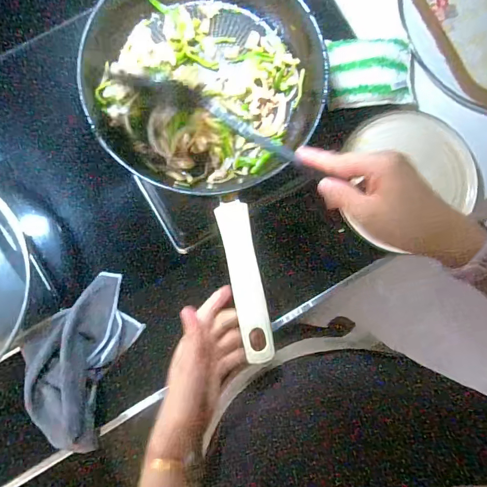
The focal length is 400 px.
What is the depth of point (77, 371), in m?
0.48
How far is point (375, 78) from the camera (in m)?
0.53
